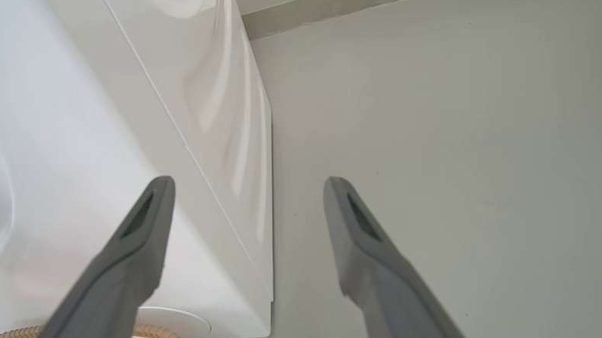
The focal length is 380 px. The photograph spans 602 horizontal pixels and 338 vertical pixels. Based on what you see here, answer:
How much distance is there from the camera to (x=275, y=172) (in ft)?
2.261

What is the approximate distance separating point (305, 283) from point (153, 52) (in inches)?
15.02

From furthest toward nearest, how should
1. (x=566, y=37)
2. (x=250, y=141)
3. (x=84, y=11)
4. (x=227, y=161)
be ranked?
(x=566, y=37), (x=250, y=141), (x=227, y=161), (x=84, y=11)

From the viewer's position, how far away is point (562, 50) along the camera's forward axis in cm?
76.1

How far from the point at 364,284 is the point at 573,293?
494mm

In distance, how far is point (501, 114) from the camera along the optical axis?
0.680 meters

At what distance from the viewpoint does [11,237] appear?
281mm

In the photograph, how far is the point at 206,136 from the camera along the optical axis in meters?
0.347

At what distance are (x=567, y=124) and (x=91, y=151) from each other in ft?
2.231

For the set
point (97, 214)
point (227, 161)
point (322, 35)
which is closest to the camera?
point (97, 214)

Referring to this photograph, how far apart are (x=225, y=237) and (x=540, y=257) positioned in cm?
38.9

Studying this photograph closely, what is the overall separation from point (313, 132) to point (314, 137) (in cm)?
1.5

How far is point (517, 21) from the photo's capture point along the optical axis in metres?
0.858

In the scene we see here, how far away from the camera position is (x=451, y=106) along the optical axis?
0.719 metres

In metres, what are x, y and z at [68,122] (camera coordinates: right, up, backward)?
(-0.136, 0.027, -0.202)

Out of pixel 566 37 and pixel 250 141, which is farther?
pixel 566 37

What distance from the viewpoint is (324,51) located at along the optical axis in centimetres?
94.7

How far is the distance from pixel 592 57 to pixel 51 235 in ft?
2.869

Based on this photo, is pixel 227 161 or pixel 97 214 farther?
pixel 227 161

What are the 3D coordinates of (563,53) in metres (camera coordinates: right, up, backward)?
(0.473, 0.212, -0.754)

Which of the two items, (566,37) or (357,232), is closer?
(357,232)

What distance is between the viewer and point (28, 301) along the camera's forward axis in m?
0.367

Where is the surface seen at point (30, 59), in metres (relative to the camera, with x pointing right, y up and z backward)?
(-0.138, 0.057, -0.171)
